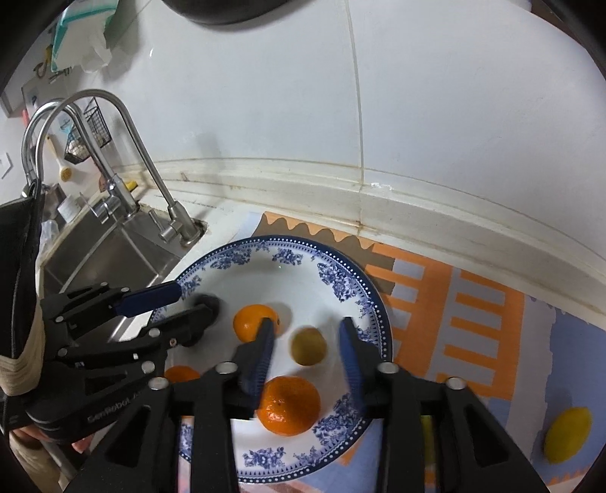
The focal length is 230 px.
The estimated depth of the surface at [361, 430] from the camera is 113 millimeters.
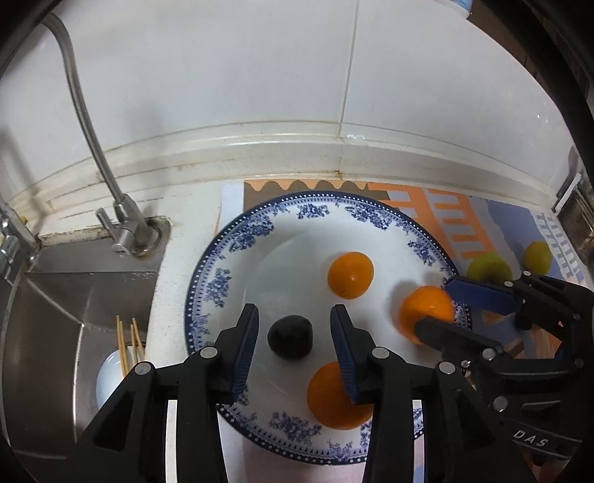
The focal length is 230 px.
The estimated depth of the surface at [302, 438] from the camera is 97 millimeters.
